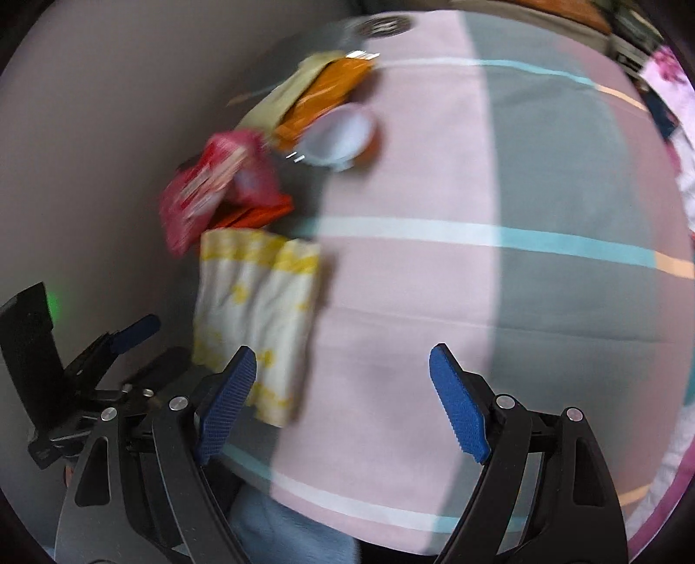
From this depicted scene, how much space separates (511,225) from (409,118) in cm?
12.6

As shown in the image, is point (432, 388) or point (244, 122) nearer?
point (432, 388)

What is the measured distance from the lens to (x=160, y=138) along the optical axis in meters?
0.286

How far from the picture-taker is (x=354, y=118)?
0.198 m

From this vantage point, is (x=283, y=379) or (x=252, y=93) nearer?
(x=283, y=379)

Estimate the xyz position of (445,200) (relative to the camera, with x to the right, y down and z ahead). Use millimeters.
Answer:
(72, -57, 174)

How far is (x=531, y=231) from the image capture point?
14.8 cm

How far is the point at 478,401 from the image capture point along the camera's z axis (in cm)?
7.2

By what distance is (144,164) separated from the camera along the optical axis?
0.279 m

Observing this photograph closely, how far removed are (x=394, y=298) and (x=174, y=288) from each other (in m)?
0.229

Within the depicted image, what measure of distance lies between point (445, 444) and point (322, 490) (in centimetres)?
10.0

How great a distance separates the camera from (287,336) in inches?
6.79

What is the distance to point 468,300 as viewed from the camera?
0.511ft

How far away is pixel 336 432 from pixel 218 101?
454 mm

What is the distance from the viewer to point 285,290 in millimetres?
175

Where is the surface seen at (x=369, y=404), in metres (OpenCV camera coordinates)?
(0.017, 0.082, 0.164)

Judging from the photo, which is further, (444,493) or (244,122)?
(244,122)
